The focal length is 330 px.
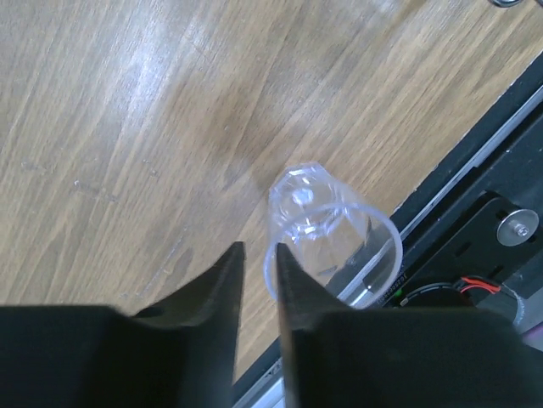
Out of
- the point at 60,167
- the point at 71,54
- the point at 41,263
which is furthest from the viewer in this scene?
the point at 41,263

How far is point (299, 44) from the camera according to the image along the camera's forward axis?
0.171m

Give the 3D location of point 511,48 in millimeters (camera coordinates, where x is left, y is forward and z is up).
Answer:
(-131, 182, 88)

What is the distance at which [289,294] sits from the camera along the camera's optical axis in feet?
0.287

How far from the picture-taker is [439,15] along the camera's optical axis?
17.1 cm

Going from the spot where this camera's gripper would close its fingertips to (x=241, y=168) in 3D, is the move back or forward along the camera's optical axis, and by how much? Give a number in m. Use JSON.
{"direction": "forward", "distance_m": 0.050}

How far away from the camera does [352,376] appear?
0.030 meters

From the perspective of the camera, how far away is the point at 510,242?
0.795ft

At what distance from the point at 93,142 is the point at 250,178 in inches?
3.56

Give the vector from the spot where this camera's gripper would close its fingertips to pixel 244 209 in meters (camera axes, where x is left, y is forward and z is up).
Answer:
(0.012, 0.063, 0.018)

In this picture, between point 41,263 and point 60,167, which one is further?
point 41,263

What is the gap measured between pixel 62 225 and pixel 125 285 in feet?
0.189

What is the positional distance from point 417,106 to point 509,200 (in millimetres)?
104

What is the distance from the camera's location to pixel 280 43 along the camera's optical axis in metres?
0.170

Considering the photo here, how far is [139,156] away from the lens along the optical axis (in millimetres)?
190

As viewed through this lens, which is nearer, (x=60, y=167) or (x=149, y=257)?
(x=60, y=167)

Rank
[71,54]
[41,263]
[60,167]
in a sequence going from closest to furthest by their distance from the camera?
[71,54], [60,167], [41,263]

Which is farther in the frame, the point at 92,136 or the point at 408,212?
the point at 408,212

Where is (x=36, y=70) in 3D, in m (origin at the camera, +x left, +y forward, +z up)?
(0.119, 0.165, 0.069)

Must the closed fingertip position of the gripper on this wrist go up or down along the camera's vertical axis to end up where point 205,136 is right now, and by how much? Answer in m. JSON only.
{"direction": "up", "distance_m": 0.059}

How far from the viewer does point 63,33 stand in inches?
6.24

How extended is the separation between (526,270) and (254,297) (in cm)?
21.4

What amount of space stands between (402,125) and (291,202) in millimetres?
81

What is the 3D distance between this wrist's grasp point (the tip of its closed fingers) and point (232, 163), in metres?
0.069

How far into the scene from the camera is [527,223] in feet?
0.770

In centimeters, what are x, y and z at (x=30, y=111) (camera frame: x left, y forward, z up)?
(12.9, 17.3, 5.1)
